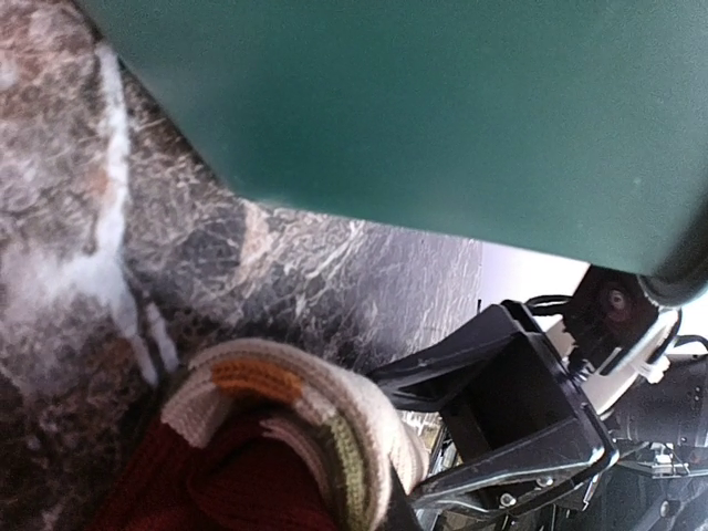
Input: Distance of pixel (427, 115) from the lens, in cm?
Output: 3.6cm.
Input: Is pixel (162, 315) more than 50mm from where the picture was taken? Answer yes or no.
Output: Yes.
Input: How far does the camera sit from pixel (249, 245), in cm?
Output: 8.6cm.
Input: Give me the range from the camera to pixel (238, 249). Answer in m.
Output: 0.083m.
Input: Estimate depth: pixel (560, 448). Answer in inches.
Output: 4.8in.
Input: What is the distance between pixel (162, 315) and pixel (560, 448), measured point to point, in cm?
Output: 14.7cm.
